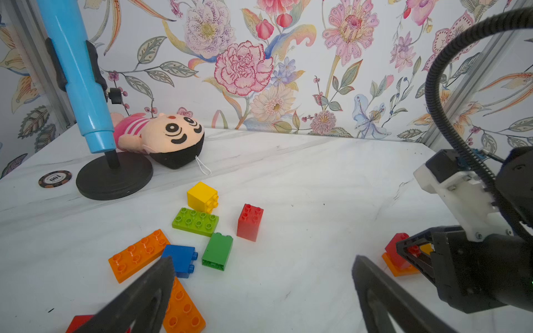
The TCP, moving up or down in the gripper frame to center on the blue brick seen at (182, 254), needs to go 121 mm down.
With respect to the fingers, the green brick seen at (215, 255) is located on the left.
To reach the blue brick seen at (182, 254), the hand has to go left.
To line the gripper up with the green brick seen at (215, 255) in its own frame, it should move 64 mm left and 127 mm down.
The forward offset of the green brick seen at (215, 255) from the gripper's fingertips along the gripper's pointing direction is 106 mm.
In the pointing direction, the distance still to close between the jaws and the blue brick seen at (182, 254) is 102 mm.
